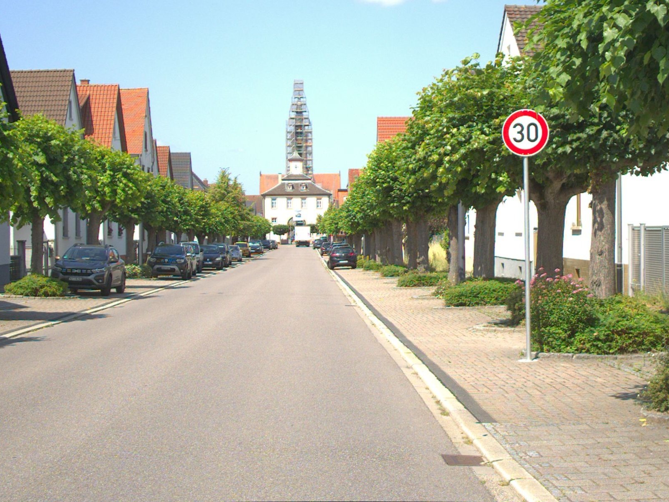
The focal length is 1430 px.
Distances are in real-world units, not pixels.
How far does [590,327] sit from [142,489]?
10.3m

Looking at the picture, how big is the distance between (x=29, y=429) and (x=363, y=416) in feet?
10.3

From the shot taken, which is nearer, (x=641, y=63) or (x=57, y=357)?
(x=641, y=63)

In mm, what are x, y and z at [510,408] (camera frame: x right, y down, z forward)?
(1747, 1550, 14195)

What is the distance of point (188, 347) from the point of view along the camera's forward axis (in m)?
22.6

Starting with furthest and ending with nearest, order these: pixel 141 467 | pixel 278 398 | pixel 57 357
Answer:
pixel 57 357 > pixel 278 398 > pixel 141 467

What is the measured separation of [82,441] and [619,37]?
5491 mm

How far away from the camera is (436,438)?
12.2 metres

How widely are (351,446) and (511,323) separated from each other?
16.8 meters

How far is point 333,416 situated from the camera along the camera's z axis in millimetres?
13587

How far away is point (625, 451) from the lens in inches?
438

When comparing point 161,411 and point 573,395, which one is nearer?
point 161,411

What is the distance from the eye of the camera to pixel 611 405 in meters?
14.2

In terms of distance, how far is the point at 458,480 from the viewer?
10016 millimetres

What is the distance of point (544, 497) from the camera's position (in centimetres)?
914

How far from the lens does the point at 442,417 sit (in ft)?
45.6

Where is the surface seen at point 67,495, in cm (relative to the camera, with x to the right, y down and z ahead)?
(-168, 153, 903)

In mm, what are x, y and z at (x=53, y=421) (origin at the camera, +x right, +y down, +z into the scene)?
(-2589, 1556, 13205)

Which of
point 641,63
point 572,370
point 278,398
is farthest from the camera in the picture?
point 572,370

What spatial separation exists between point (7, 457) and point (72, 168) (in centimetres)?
3033

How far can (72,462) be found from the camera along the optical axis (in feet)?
34.2

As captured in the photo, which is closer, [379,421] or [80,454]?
[80,454]

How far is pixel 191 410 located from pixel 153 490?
4605 millimetres
